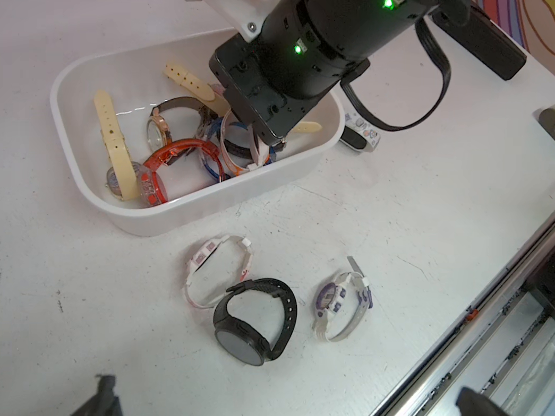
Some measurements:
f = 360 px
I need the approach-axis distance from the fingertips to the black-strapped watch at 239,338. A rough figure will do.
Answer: 5 inches
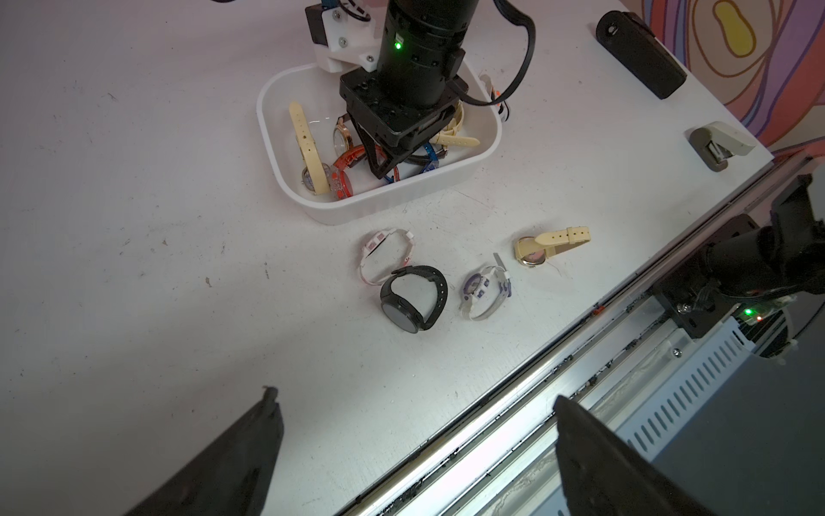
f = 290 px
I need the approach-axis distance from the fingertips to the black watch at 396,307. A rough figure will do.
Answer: 6 inches
